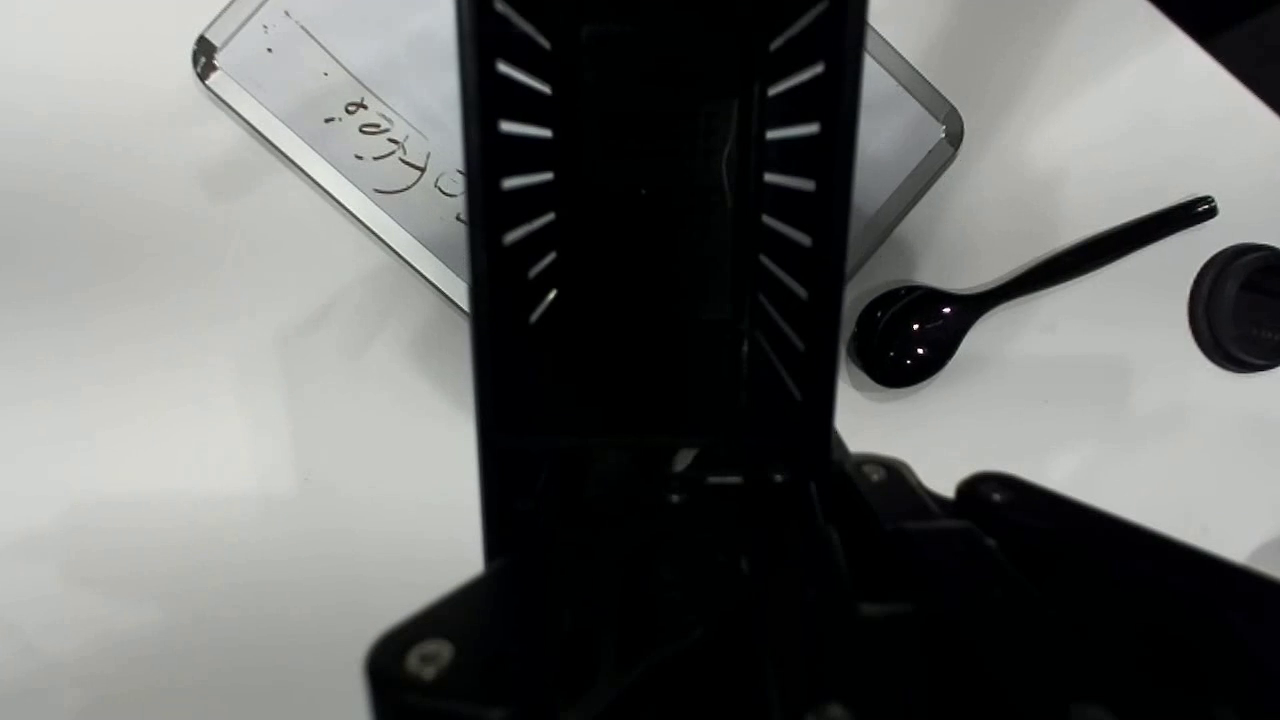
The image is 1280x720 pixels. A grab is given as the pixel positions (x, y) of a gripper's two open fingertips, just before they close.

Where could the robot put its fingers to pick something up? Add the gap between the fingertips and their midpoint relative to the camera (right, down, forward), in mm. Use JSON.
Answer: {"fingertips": [[863, 275], [969, 354]], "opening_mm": 81, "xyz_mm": [162, -28, 439]}

